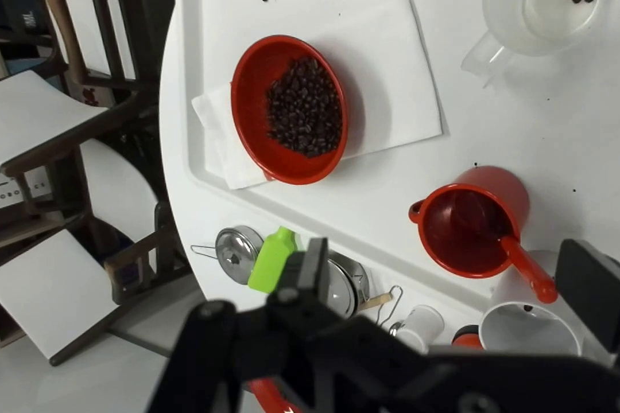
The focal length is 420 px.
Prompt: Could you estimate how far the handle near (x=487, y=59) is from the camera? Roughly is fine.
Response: 39cm

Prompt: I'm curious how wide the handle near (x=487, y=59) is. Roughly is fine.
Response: 3cm

